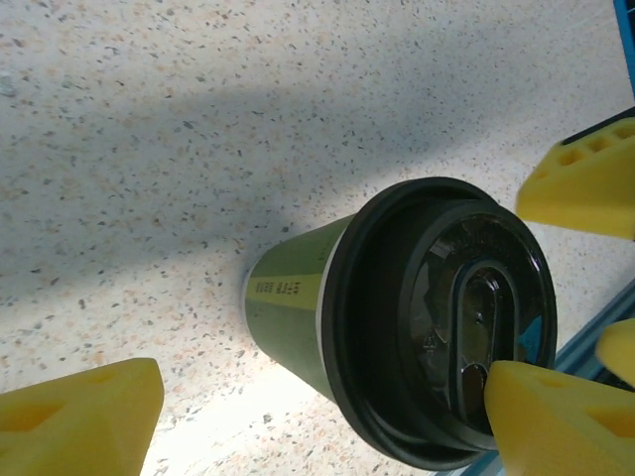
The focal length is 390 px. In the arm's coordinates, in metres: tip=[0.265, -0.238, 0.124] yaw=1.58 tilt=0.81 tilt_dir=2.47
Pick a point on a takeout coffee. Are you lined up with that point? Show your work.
Takeout coffee: at (294, 312)
Spot straight below the gripper: (196, 331)
Gap right in the image: about 0.012 m
Gap up in the image: about 0.014 m
Image right, in the arm's axes = (cos(yaw), sin(yaw)) = (cos(1.58), sin(1.58)) = (-0.009, 1.000)
Image up, in the arm's axes = (-sin(yaw), cos(yaw)) = (-1.000, -0.009)
Move = gap right * image right + gap up * image up = 0.012 * (-0.009, 1.000) + 0.014 * (-1.000, -0.009) = (-0.014, 0.012) m
Target = tip + move = (0.265, -0.238) + (-0.014, 0.012) = (0.251, -0.226) m
Distance to move = sqrt((-0.014)^2 + 0.012^2) = 0.018 m
Lined up (within 0.02 m)? 0.018 < 0.02, so yes
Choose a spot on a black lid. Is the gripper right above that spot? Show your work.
Black lid: at (436, 317)
Spot straight below the gripper: (196, 331)
Gap right in the image: about 0.032 m
Gap up in the image: about 0.014 m
Image right, in the arm's axes = (cos(yaw), sin(yaw)) = (cos(1.58), sin(1.58)) = (-0.009, 1.000)
Image up, in the arm's axes = (-sin(yaw), cos(yaw)) = (-1.000, -0.009)
Move = gap right * image right + gap up * image up = 0.032 * (-0.009, 1.000) + 0.014 * (-1.000, -0.009) = (-0.014, 0.032) m
Target = tip + move = (0.265, -0.238) + (-0.014, 0.032) = (0.251, -0.206) m
Distance to move = sqrt((-0.014)^2 + 0.032^2) = 0.035 m
Lined up (within 0.02 m)? 0.035 >= 0.02, so no
